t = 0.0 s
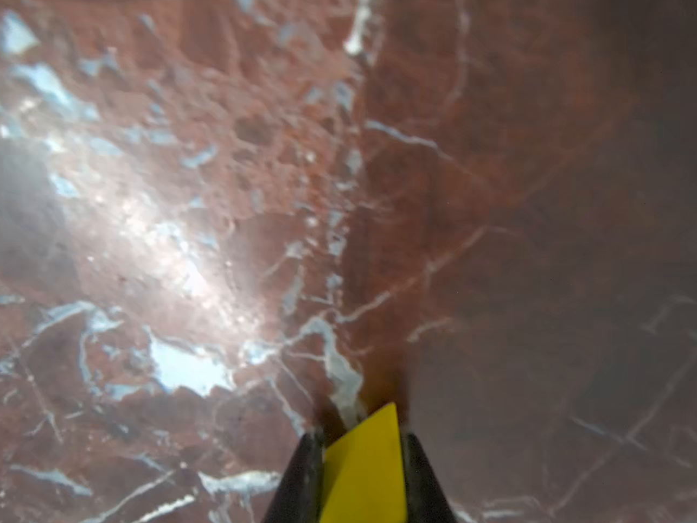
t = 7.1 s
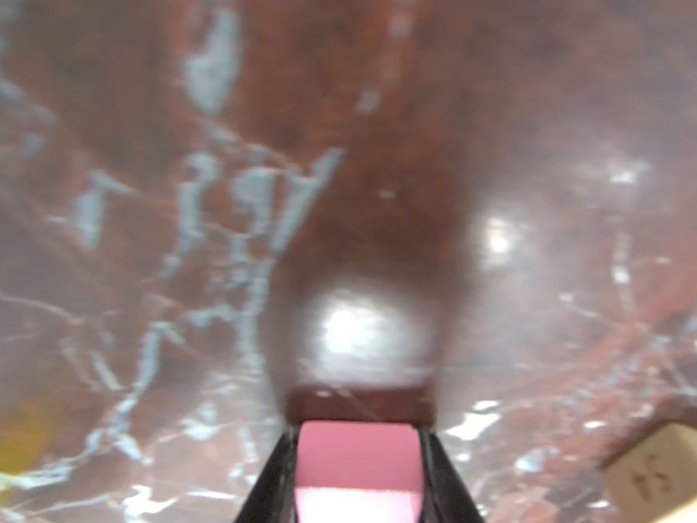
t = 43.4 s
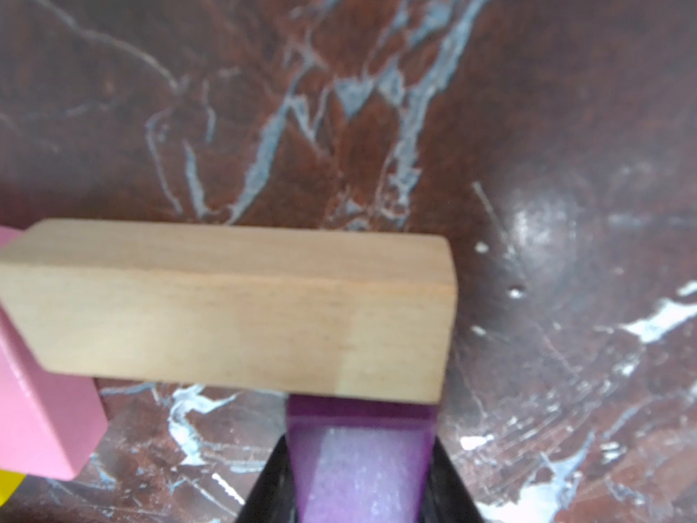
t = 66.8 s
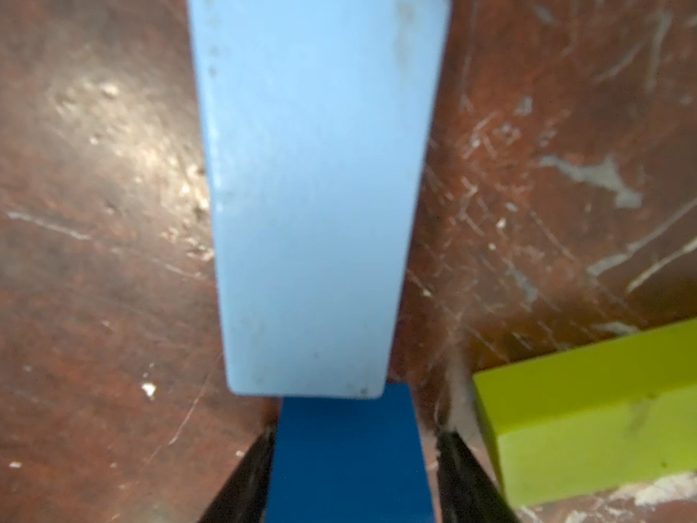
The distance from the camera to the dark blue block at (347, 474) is 0.07 m.
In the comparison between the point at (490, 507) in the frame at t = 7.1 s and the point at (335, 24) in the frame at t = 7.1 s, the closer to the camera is the point at (335, 24) in the frame at t = 7.1 s.
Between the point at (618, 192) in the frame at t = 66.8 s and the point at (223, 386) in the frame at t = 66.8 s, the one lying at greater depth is the point at (223, 386) in the frame at t = 66.8 s.
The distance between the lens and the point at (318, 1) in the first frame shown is 0.06 m.
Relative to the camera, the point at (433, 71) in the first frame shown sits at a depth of 0.07 m.
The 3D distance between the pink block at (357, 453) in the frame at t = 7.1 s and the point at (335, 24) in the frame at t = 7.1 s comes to 0.08 m.
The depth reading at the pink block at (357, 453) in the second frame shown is 0.09 m.
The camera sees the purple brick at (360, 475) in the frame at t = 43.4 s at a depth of 0.08 m.
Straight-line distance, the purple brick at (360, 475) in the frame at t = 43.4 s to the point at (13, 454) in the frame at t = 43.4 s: 0.09 m.
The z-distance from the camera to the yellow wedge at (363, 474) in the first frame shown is 0.08 m.
